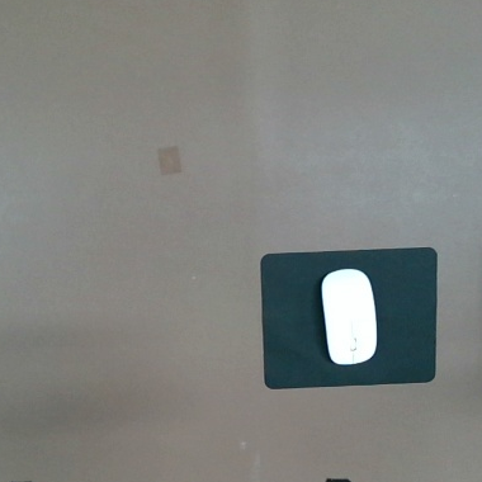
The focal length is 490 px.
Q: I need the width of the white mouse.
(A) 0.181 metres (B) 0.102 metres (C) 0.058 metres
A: C
